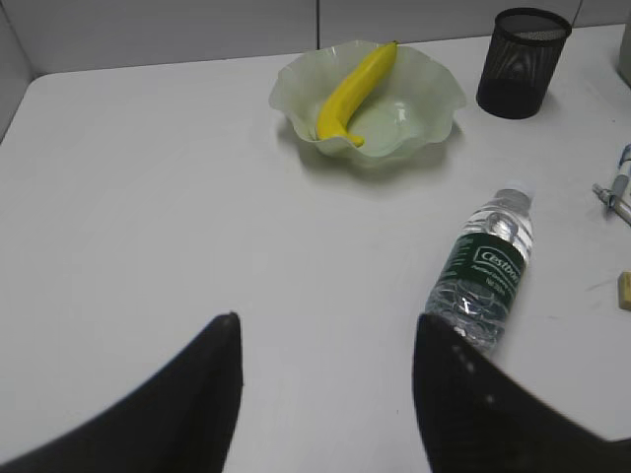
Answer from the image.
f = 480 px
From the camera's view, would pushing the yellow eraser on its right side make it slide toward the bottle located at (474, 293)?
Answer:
yes
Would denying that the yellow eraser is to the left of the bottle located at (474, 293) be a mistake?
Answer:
no
